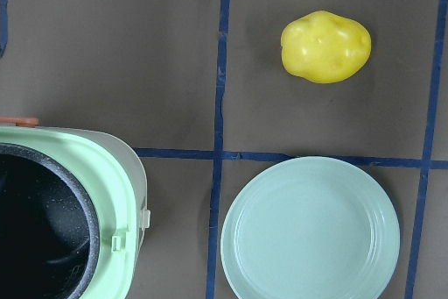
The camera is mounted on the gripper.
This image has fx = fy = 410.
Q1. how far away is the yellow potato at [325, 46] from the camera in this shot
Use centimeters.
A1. 40.2 centimeters

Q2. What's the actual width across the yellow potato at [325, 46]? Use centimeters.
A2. 9.1 centimeters

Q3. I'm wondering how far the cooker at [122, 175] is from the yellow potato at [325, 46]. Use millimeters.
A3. 248 millimeters

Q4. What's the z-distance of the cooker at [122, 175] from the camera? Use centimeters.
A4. 30.3 centimeters

